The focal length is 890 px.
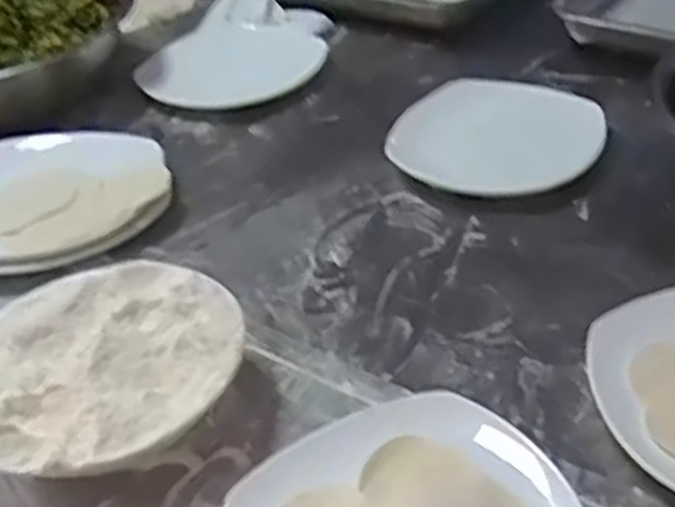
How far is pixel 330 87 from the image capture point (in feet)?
3.055

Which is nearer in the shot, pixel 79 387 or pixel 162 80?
pixel 79 387

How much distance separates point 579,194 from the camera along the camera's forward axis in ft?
2.386

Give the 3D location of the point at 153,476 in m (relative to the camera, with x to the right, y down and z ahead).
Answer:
(-0.107, 0.132, 0.550)

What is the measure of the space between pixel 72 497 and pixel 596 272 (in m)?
0.384

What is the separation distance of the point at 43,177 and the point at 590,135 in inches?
18.13

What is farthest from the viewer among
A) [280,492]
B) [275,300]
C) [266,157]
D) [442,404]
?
[266,157]

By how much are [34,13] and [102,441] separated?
2.107 ft

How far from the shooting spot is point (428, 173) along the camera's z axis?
755mm

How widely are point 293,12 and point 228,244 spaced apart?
45.0 centimetres

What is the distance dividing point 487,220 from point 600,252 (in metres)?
0.100

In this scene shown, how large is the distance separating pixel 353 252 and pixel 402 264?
42 millimetres

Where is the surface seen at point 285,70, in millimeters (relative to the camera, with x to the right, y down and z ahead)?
(-53, -192, 953)

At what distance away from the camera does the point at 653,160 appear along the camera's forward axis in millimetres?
749

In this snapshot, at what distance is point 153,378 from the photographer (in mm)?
550

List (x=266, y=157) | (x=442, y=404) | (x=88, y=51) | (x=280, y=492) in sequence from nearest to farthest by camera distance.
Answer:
(x=280, y=492) → (x=442, y=404) → (x=266, y=157) → (x=88, y=51)

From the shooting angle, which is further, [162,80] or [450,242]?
[162,80]

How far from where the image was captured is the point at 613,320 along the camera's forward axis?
0.570 m

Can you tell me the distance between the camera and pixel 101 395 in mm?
532

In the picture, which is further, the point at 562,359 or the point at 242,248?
the point at 242,248

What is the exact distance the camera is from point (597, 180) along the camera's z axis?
0.737m

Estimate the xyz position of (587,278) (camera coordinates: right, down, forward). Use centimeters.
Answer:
(18.7, 1.9, 64.9)

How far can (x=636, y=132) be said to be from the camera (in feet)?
2.622
